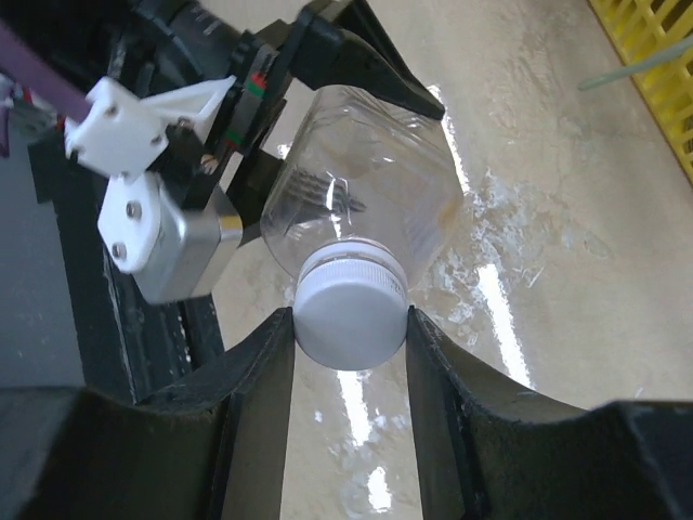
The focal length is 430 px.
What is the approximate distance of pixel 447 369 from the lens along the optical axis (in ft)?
0.300

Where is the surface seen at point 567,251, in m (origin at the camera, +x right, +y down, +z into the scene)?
(0.172, -0.012, 0.341)

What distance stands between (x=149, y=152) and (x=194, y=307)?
0.309 meters

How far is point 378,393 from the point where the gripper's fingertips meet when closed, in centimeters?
23.1

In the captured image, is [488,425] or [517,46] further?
[517,46]

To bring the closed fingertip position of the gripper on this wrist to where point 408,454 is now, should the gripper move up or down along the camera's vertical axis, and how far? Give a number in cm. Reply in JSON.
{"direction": "down", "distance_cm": 13.8}

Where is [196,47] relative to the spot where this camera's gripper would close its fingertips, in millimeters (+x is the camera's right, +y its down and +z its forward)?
(-66, -111, 30)

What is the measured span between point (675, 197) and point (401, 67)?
0.249 m

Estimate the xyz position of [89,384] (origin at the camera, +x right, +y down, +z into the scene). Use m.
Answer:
(-0.257, 0.113, 0.407)

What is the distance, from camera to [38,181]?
43.8cm

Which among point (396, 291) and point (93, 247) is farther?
point (93, 247)

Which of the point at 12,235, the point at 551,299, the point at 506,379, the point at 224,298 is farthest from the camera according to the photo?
the point at 12,235

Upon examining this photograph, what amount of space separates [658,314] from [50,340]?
549 millimetres

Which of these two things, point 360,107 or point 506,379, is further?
point 360,107

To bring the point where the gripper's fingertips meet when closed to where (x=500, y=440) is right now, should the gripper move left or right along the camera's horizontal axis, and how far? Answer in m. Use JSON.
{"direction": "right", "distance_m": 0.021}

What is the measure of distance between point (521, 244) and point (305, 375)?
0.214 m

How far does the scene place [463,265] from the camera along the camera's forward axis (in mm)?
356

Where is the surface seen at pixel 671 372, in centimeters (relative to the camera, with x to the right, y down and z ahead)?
(24.1, 8.0, 32.0)

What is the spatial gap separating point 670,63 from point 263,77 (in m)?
0.283

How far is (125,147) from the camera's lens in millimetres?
113

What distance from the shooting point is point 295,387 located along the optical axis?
1.233 feet

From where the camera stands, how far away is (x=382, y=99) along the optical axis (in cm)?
20.8

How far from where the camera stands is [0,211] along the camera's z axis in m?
0.450

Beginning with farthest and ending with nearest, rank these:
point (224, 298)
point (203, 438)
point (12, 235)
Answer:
point (12, 235) → point (224, 298) → point (203, 438)

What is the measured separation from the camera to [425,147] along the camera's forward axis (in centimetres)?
20.6

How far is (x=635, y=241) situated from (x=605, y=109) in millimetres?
110

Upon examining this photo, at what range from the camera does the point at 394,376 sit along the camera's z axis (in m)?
0.360
